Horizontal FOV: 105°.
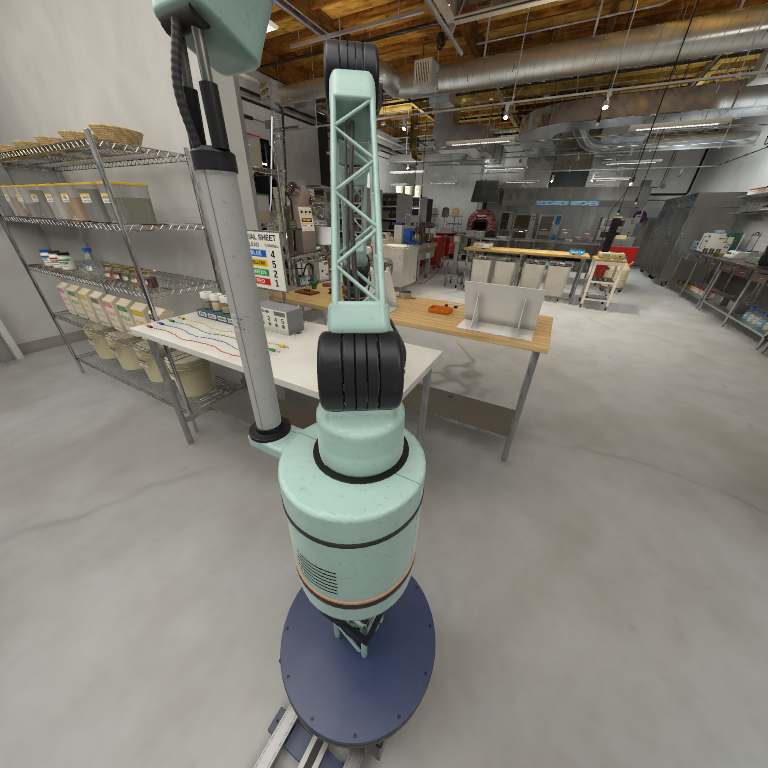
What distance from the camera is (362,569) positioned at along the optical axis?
1.767ft

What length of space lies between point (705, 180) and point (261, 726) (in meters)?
14.787

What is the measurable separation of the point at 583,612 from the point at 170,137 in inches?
127.99

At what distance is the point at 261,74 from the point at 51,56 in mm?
6408

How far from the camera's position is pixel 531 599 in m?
1.276

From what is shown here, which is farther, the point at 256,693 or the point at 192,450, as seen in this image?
the point at 192,450

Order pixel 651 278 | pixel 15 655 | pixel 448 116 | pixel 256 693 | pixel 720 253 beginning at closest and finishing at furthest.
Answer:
pixel 256 693 < pixel 15 655 < pixel 720 253 < pixel 448 116 < pixel 651 278

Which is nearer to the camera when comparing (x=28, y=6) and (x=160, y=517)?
(x=160, y=517)

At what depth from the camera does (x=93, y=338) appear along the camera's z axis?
266.9cm

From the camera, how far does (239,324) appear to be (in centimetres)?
51.7

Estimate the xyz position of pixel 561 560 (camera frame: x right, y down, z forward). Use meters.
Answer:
(0.857, 0.852, 1.426)

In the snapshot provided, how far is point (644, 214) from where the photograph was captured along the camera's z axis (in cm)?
1043.4

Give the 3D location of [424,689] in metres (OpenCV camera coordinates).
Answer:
(0.115, 0.867, 0.838)

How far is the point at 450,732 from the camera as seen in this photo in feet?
3.086

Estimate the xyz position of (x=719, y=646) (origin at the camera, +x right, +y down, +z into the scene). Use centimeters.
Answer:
(130.7, 102.3, 115.1)

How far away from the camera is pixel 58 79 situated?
2.008m

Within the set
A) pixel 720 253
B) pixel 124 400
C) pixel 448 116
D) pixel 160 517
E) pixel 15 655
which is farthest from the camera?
pixel 448 116

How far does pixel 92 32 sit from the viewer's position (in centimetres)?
170.1

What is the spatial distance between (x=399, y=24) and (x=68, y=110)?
614.2 cm

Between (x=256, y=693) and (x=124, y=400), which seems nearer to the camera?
(x=256, y=693)

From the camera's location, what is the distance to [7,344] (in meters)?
3.048

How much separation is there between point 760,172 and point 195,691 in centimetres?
1158.0

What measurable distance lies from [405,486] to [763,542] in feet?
7.455
